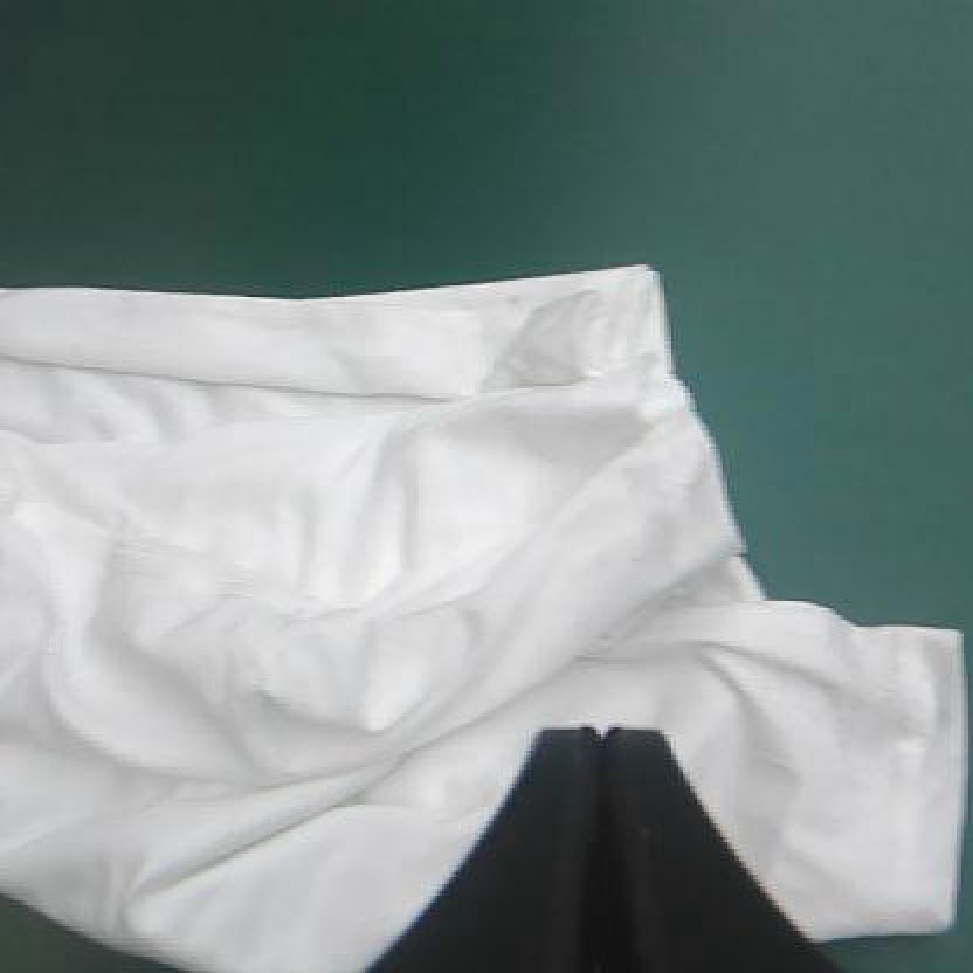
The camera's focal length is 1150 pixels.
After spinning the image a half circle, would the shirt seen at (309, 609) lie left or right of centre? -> right
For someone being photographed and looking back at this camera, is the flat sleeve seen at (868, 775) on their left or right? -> left
